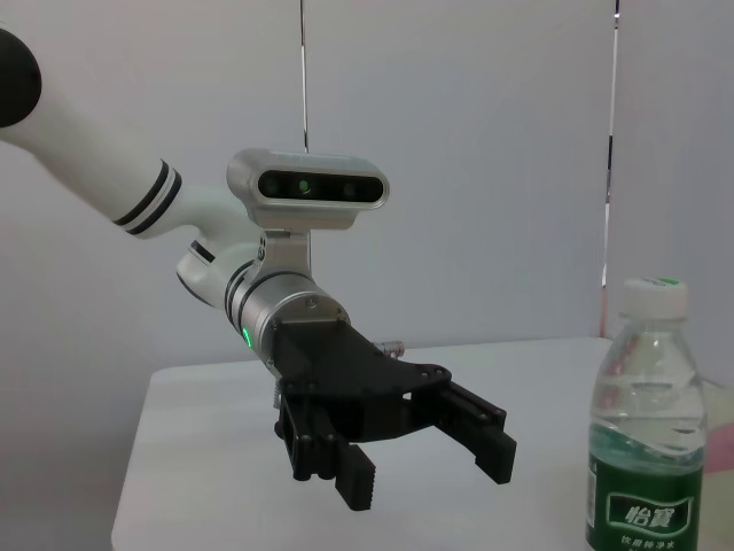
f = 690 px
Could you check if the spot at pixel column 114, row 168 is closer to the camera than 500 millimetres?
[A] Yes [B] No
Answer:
[A] Yes
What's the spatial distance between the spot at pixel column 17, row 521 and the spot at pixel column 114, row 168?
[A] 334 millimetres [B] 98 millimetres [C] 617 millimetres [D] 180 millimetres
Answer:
[C] 617 millimetres
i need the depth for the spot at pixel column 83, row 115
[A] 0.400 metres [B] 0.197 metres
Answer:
[A] 0.400 metres
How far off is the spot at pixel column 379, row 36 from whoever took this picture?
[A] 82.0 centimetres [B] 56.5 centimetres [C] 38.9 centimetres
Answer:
[A] 82.0 centimetres
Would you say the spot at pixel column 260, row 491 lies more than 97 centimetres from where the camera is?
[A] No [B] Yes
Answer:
[A] No
